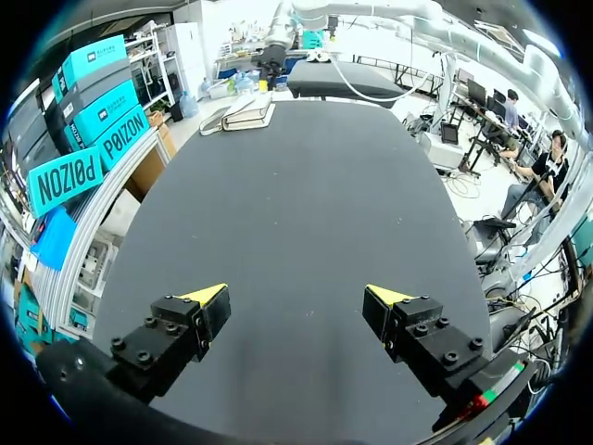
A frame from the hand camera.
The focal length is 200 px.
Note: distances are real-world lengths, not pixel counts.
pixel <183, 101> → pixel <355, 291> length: 385.1 cm
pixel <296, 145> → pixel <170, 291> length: 41.3 cm
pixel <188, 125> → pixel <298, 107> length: 285.8 cm
